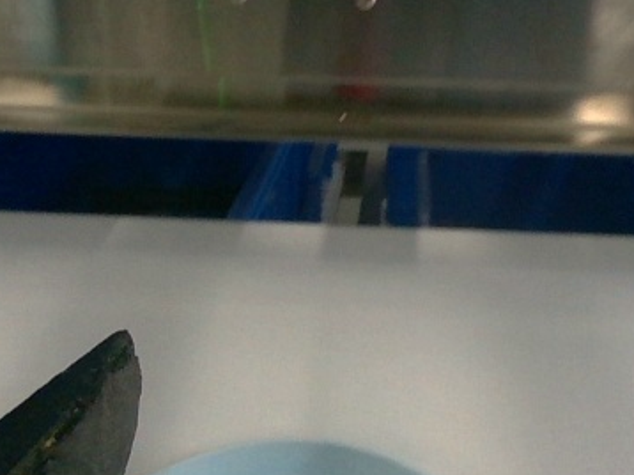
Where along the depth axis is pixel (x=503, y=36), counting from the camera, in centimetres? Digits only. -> 30.9
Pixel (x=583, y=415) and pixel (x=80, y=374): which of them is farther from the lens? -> pixel (x=583, y=415)
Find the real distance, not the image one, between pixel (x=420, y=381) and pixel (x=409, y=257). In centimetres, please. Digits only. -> 9.1
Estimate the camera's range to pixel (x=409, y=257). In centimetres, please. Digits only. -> 40.4
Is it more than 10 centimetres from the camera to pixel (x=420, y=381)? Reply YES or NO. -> YES
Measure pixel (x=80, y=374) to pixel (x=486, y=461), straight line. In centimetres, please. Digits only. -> 24.4
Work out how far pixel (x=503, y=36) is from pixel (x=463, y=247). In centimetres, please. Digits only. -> 13.8
